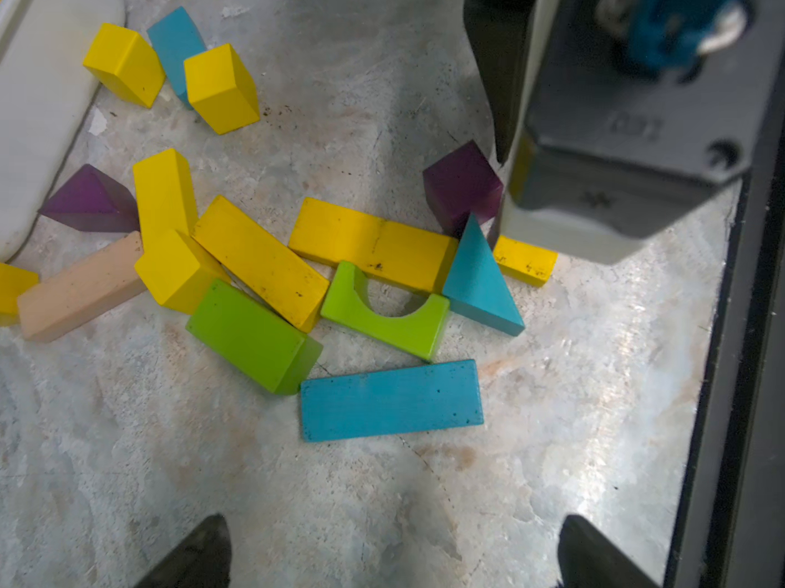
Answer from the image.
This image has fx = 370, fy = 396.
### If the image is rotated 180 degrees, which side of the yellow building blocks at <258, 259> does the lime arch at <383, 328> end up on: right or left?
left

### Should a gripper that must stay clear of the lime arch at <383, 328> avoid moving left from the yellow building blocks at <258, 259>, as seen by the camera?
no

### When a scanner sweeps this picture from top to bottom, does it reach the blue bar at <389, 400> earlier than the yellow building blocks at <258, 259>?
no

### If paint floods the photo upward from the bottom, does the yellow building blocks at <258, 259> stay clear of it longer than the blue bar at <389, 400>?
yes

